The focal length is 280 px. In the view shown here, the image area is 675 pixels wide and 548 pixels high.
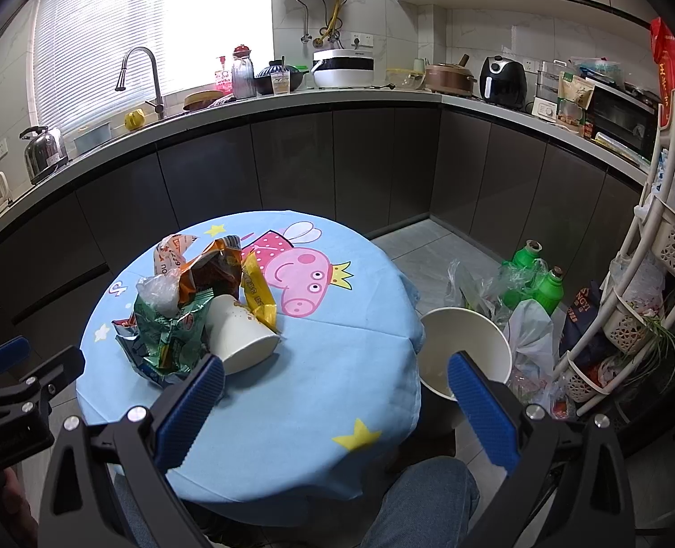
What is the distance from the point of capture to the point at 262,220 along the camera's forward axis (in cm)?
57.6

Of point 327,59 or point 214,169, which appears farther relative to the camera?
point 327,59

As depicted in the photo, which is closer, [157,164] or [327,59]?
[157,164]

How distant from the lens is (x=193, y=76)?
978 mm

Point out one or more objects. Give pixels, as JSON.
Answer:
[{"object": "white bin", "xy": [467, 346]}]

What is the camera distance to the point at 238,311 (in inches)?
12.02

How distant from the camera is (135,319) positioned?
24.4 cm

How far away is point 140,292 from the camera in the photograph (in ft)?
0.75

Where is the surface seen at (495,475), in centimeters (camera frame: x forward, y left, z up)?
(57.8, -49.0, -62.3)

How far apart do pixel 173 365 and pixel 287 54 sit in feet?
5.31

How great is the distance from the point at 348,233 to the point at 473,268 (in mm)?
1059

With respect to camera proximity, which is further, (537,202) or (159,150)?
(537,202)

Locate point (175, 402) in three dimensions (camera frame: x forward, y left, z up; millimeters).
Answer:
(71, 52, -41)

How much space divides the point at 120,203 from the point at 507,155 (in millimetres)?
1622

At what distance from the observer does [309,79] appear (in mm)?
1198

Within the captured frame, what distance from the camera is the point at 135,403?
252mm

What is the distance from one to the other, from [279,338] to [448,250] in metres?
1.34

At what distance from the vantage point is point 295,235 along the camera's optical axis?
52.3 centimetres
